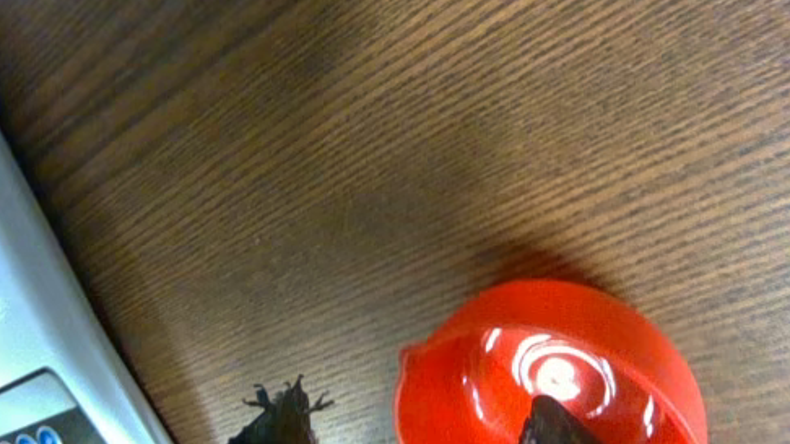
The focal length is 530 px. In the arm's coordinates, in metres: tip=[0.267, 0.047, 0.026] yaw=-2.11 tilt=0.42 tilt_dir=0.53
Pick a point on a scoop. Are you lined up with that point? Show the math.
Scoop: pixel (457, 430)
Going straight down, the gripper lands at: (470, 349)
Offset right in the picture ~ -0.002 m
Offset up in the picture ~ -0.019 m
Picture right, in the arm's axes = (cos(yaw), sin(yaw)) = (cos(-2.11), sin(-2.11)) = (-0.513, -0.858)
Picture up, in the arm's axes = (-sin(yaw), cos(yaw)) = (0.858, -0.513)
Move = offset right * picture right + offset up * picture up = -0.002 * (-0.513, -0.858) + (-0.019) * (0.858, -0.513) = (-0.015, 0.011) m
New position = tip + move = (0.267, 0.047) + (-0.015, 0.011) = (0.252, 0.058) m
Length of the move = sqrt((-0.015)**2 + 0.011**2) = 0.019 m
Lined up (within 0.02 m)? 0.019 < 0.02, so yes
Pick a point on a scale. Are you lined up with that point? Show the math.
Scale: pixel (39, 443)
Going straight down, the gripper lands at: (470, 349)
Offset right in the picture ~ -0.145 m
Offset up in the picture ~ -0.057 m
Picture right, in the arm's axes = (cos(yaw), sin(yaw)) = (cos(-2.11), sin(-2.11)) = (-0.513, -0.858)
Picture up, in the arm's axes = (-sin(yaw), cos(yaw)) = (0.858, -0.513)
Move = offset right * picture right + offset up * picture up = -0.145 * (-0.513, -0.858) + (-0.057) * (0.858, -0.513) = (0.025, 0.154) m
New position = tip + move = (0.267, 0.047) + (0.025, 0.154) = (0.292, 0.201) m
Length of the move = sqrt(0.025**2 + 0.154**2) = 0.156 m
Lined up (within 0.02 m)? 0.156 >= 0.02, so no
